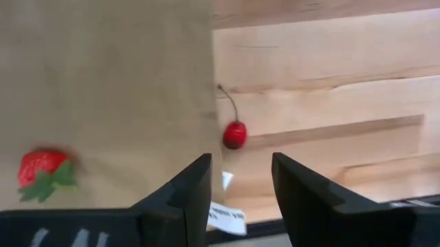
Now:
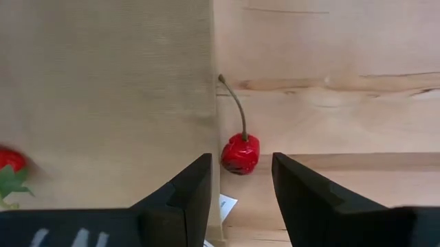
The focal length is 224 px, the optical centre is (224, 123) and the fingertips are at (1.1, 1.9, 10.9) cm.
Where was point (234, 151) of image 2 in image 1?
[230, 133]
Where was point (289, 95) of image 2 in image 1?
[261, 94]
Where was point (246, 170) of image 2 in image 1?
[241, 143]
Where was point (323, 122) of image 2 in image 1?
[282, 110]
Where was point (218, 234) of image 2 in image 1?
[222, 200]
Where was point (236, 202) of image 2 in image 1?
[233, 176]
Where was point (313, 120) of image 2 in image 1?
[276, 109]
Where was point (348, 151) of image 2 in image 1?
[299, 128]
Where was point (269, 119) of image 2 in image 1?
[251, 110]
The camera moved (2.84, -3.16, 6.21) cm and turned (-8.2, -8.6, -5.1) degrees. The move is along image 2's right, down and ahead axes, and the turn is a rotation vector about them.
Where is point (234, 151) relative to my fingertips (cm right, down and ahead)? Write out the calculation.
Same point in image 1: (230, 133)
Lens distortion: small
Corrected for the turn = (230, 133) rotated by (8.2, 8.6, 5.1) degrees = (265, 103)
Shift in y = 103 - 151 = -48 px
Pixels from centre = 103 - 123 = -20 px
Depth = (focal length · move down - pixels from centre · move ahead) / shift = (224 · (-3.16) - (-20) · 6.21) / (-48) = (-707.84 - (-124.2)) / (-48) = -583.64 / (-48) = 12.2 cm
Right of the camera = (x - centre x) · depth / focal length = (234 - 224) · 12.2 / 224 = 0.5 cm
Down from the camera = (y - centre y) · depth / focal length = (151 - 123) · 12.2 / 224 = 1.5 cm
From the fingertips = (right, down, depth) - fingertips = (0.5, 1.5, 12.2) - (1.1, 1.9, 10.9) = (-0.6, -0.4, 1.3) cm
Would closing now pinch that exact spot? maybe
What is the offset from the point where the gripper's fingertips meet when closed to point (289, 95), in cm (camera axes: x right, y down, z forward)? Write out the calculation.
Same point in image 1: (261, 94)
Lens distortion: small
Corrected for the turn = (261, 94) rotated by (8.2, 8.6, 5.1) degrees = (302, 64)
Shift in y = 64 - 95 = -31 px
Pixels from centre = 64 - 123 = -59 px
Depth = (focal length · move down - pixels from centre · move ahead) / shift = (224 · (-3.16) - (-59) · 6.21) / (-31) = (-707.84 - (-366.39)) / (-31) = -341.45 / (-31) = 11.0 cm
Right of the camera = (x - centre x) · depth / focal length = (289 - 224) · 11.0 / 224 = 3.2 cm
Down from the camera = (y - centre y) · depth / focal length = (95 - 123) · 11.0 / 224 = -1.4 cm
From the fingertips = (right, down, depth) - fingertips = (3.2, -1.4, 11.0) - (1.1, 1.9, 10.9) = (2.1, -3.3, 0.1) cm
Would closing now pinch that exact spot? no
